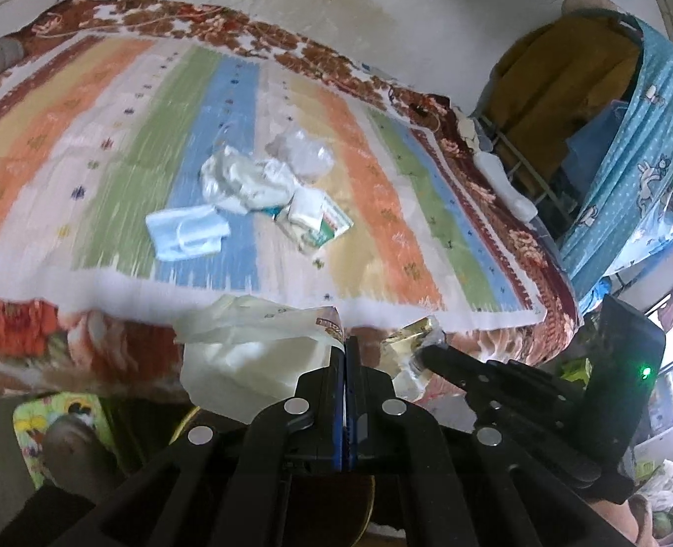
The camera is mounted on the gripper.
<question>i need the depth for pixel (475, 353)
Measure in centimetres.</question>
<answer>47.5</answer>
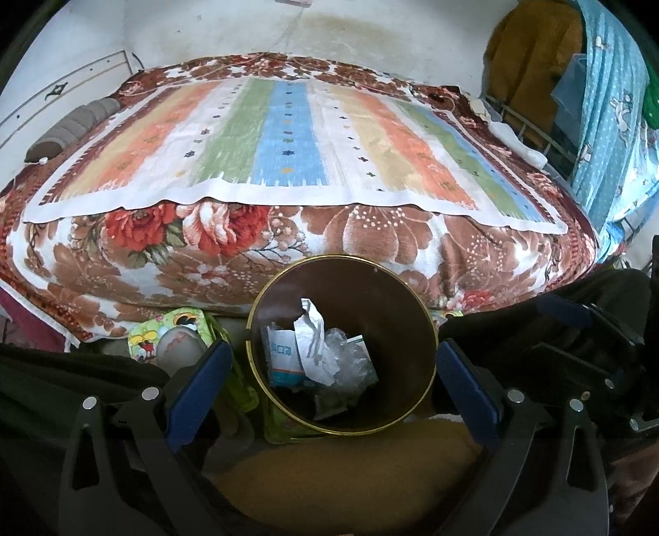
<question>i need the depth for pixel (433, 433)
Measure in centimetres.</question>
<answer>27.3</answer>
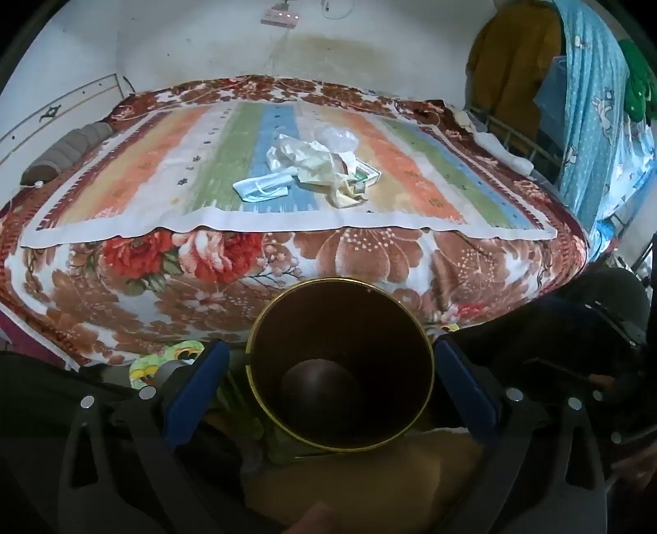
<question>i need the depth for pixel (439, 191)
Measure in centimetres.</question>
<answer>55.5</answer>
